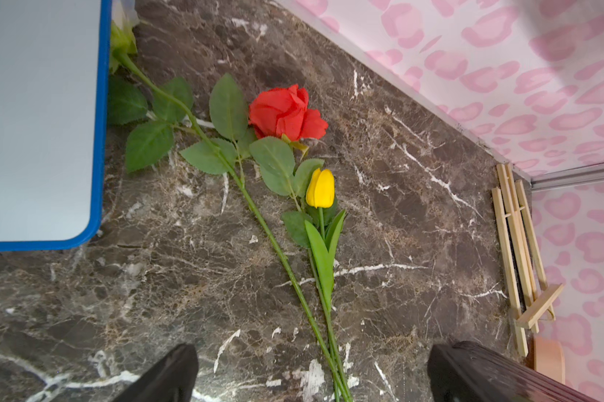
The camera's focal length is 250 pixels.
### Left or right of the claw is the yellow tulip at x=321, y=189?
Right.

### What's the approach-axis offset to the blue-rimmed whiteboard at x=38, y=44 from the fingertips?
145 mm.

### Report the blue-rimmed whiteboard's offset above or below the gripper's aim line in the gripper's own frame.
Up: 113 mm.

### How far do I shift left or right to line up with the blue-rimmed whiteboard?
Left: 194 mm.

